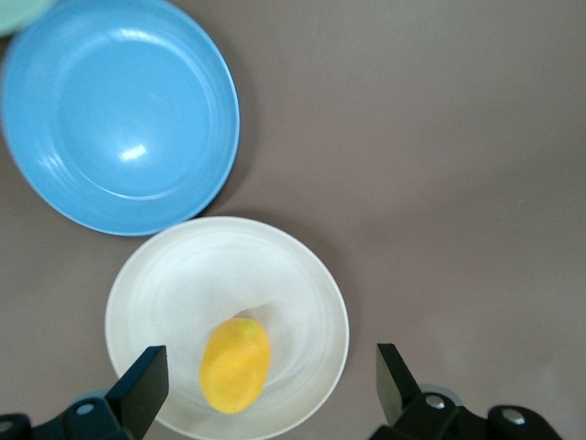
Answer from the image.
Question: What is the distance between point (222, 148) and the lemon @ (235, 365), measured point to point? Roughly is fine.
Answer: 18 cm

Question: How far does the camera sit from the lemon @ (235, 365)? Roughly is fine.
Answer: 28 cm

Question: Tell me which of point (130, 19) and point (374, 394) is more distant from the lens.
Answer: Point (374, 394)

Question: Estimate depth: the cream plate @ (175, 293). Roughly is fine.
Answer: 33 cm

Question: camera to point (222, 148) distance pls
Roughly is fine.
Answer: 30 cm

